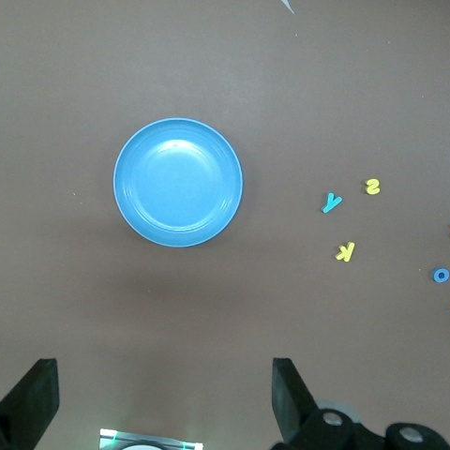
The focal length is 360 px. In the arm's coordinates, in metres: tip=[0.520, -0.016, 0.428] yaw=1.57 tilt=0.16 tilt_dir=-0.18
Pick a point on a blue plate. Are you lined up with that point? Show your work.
Blue plate: at (177, 173)
Spot straight below the gripper: (190, 203)
Gap right in the picture ≈ -0.019 m
Gap up in the picture ≈ 0.046 m
Picture right, in the arm's axes = (cos(yaw), sin(yaw)) = (cos(1.57), sin(1.57)) = (0.001, 1.000)
Picture up, in the arm's axes = (-sin(yaw), cos(yaw)) = (-1.000, 0.001)
Move = gap right × picture right + gap up × picture up = -0.019 × (0.001, 1.000) + 0.046 × (-1.000, 0.001) = (-0.046, -0.019) m
Target = tip + move = (0.520, -0.016) + (-0.046, -0.019) = (0.474, -0.035) m
Distance to move = √((-0.046)² + (-0.019)²) = 0.050 m
Lined up (within 0.02 m)? 0.050 ≥ 0.02, so no
